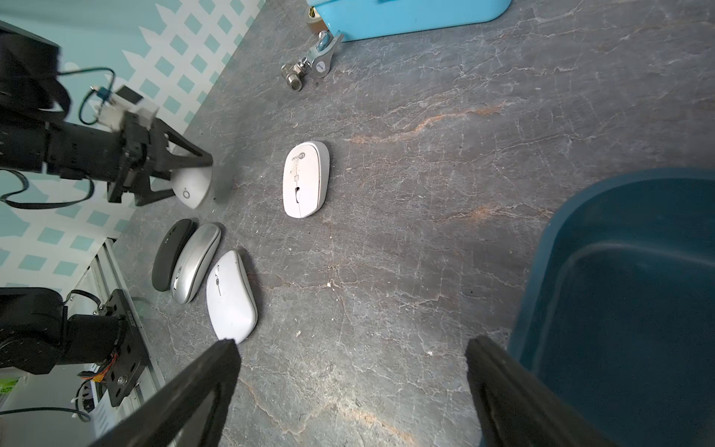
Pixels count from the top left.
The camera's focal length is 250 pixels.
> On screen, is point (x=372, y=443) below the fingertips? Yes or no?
yes
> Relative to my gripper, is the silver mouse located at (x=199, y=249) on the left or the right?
left
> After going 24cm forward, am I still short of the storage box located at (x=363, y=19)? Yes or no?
yes
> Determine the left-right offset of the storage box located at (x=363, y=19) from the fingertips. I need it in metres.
0.012m right
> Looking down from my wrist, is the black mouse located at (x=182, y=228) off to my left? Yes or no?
yes
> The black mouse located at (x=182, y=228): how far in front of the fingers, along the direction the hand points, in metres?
about 0.286m
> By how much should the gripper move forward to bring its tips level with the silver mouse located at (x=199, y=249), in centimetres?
about 23.5cm
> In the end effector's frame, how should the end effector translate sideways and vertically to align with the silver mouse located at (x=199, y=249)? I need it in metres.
0.220m left and 0.111m down
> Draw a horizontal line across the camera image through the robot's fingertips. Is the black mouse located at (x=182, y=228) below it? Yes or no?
no
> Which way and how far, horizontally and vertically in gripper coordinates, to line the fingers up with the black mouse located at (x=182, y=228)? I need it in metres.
0.276m left and 0.109m down
